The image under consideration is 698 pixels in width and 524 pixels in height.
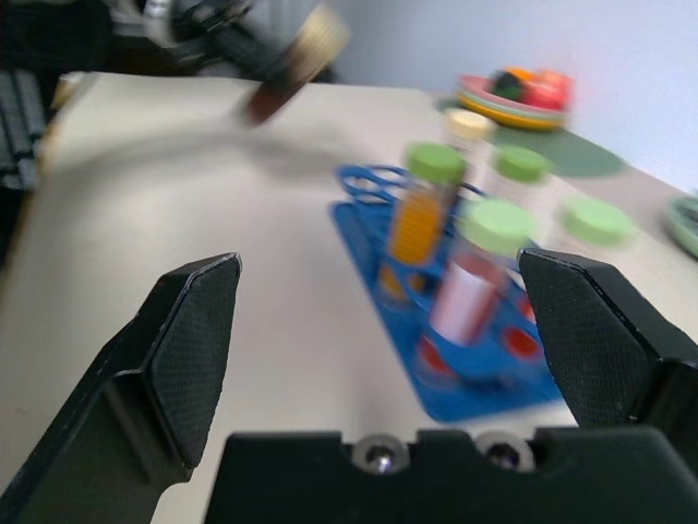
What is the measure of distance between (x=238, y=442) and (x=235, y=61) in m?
0.361

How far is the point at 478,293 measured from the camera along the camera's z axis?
0.647ft

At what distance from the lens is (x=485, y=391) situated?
24.6 cm

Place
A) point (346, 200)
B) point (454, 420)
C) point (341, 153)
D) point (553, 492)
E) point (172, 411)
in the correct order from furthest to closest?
1. point (341, 153)
2. point (346, 200)
3. point (454, 420)
4. point (172, 411)
5. point (553, 492)

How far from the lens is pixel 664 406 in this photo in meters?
0.062

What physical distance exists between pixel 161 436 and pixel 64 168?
428 mm

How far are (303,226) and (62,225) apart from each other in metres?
0.190

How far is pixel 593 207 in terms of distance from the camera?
0.216m

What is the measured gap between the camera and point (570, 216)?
8.41 inches

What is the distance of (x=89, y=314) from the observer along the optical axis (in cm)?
26.8

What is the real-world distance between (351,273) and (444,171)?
4.98 inches

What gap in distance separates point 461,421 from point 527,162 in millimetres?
156

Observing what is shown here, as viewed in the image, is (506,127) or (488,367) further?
(506,127)

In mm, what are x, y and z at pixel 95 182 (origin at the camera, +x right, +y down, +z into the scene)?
(-226, -71, 391)

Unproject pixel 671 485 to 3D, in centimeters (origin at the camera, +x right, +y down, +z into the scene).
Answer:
(3.1, 2.2, 4.1)

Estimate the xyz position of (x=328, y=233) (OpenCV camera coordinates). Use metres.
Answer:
(-0.012, -0.024, 0.374)

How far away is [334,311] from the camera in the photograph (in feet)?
0.981

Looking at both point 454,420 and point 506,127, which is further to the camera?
point 506,127

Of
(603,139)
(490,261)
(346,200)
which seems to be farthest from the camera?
(603,139)

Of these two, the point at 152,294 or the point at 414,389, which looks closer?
the point at 152,294

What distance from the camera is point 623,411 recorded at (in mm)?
67

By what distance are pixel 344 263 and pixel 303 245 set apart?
38 mm

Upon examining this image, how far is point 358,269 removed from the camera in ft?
1.104
